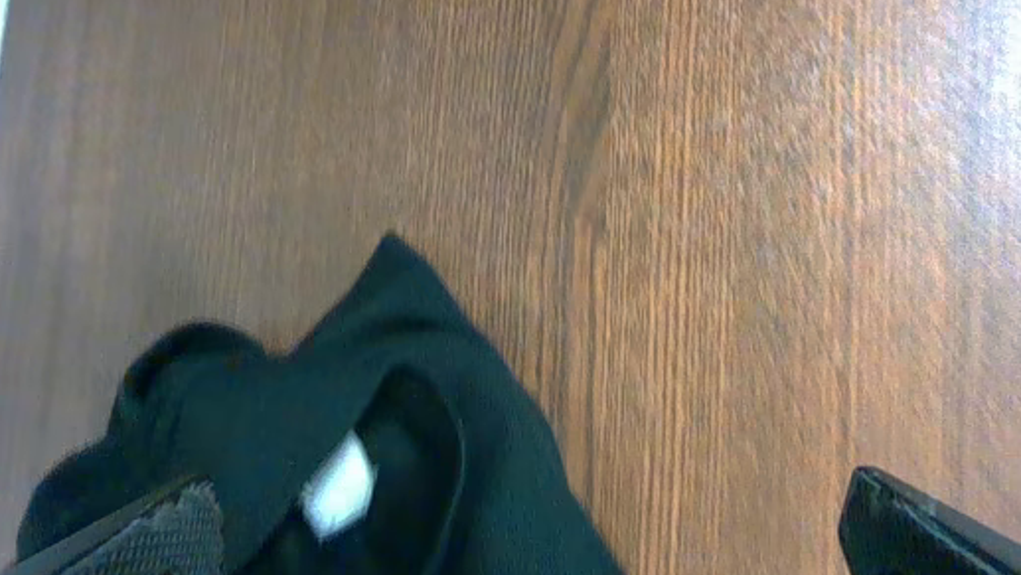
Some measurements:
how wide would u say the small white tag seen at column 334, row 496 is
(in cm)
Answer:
2.6cm.
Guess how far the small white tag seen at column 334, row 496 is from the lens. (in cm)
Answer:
18.7cm.
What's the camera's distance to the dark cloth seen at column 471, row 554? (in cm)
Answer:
17.5cm.
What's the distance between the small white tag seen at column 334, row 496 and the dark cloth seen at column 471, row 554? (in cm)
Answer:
4.4cm.
